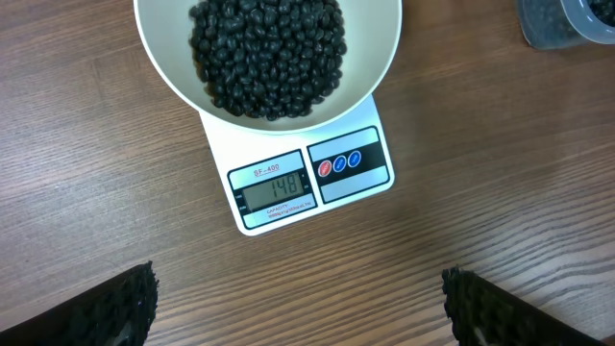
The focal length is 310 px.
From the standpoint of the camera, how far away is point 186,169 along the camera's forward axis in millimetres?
286

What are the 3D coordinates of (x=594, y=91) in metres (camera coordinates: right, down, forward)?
(0.319, -0.091, 0.345)

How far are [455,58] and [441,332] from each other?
0.28 meters

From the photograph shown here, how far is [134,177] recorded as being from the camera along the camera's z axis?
11.03 inches

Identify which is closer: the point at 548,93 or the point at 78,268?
the point at 78,268

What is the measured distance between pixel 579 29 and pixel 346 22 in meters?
0.20

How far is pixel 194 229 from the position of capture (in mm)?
287

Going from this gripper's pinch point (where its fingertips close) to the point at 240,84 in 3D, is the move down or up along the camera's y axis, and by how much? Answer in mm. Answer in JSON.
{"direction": "up", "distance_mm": 103}

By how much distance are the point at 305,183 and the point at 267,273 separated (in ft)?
0.31

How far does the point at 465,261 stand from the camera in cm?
32.3

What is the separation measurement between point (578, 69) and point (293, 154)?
0.33m

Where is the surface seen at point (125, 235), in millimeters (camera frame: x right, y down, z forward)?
(-165, 56, 279)

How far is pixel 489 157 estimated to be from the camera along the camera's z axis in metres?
0.33

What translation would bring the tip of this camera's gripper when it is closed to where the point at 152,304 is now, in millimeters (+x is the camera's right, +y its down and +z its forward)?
(-47, 6, 0)

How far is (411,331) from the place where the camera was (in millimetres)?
316

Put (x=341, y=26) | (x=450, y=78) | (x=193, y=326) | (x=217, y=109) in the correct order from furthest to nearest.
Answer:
1. (x=450, y=78)
2. (x=193, y=326)
3. (x=341, y=26)
4. (x=217, y=109)

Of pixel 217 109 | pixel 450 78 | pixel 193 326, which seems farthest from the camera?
pixel 450 78

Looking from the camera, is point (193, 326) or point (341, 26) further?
point (193, 326)

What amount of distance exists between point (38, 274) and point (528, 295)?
1.573 feet

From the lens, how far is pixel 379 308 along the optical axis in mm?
311

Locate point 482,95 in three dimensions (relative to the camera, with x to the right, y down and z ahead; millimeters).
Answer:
(183, -82, 326)

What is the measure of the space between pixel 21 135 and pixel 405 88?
354mm

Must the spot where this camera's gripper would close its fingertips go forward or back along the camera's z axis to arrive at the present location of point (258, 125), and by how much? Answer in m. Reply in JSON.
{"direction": "forward", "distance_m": 0.138}

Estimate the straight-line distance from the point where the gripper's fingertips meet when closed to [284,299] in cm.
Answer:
22.2

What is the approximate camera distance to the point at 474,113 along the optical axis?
325 millimetres

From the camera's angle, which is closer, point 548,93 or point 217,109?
point 217,109

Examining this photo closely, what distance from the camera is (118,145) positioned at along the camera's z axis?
27.8 centimetres
